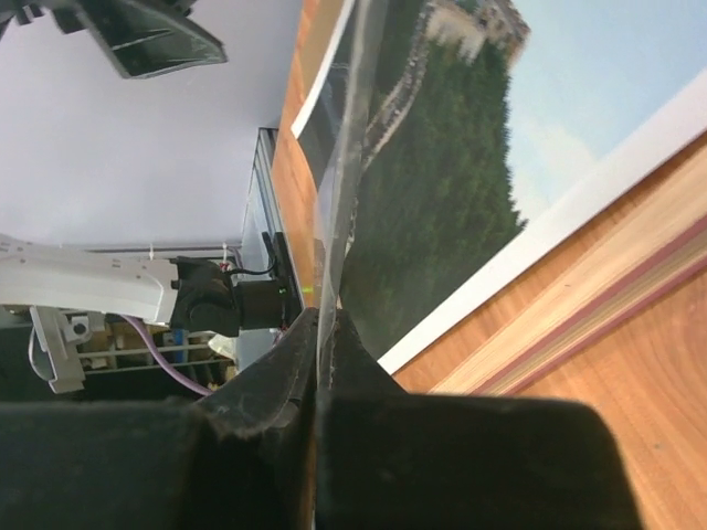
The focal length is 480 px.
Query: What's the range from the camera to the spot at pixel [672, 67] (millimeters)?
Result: Around 156mm.
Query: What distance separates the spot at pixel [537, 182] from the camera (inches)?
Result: It's roughly 8.4in from the lens.
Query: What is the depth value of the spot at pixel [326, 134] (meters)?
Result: The spot at pixel [326, 134] sits about 0.461m away.
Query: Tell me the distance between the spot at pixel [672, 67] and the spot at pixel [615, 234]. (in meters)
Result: Approximately 0.057m.
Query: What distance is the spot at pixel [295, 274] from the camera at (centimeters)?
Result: Around 59.8cm.
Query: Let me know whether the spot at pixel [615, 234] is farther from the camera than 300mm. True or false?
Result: False
